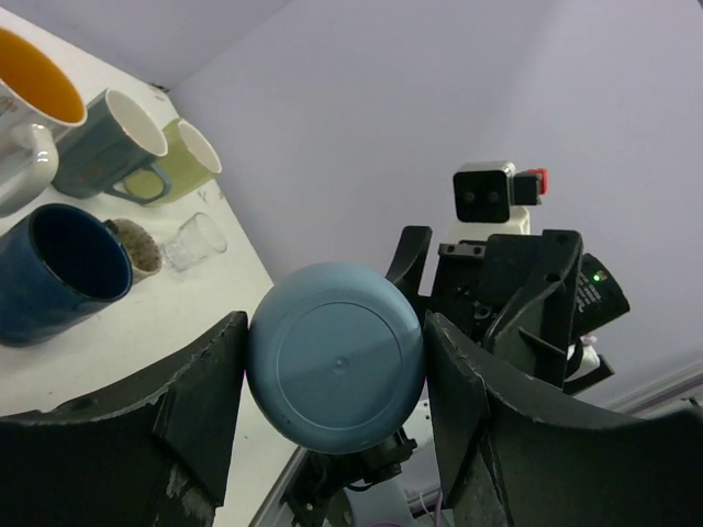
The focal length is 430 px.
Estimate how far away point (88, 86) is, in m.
0.627
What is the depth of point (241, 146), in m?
0.920
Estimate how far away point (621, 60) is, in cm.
78.0
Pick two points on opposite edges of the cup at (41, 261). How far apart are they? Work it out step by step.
True span: about 8.5 cm
Edge pixels: (19, 222), (77, 323)
Apparent span = sqrt((77 - 19)^2 + (323 - 222)^2) = 116 px
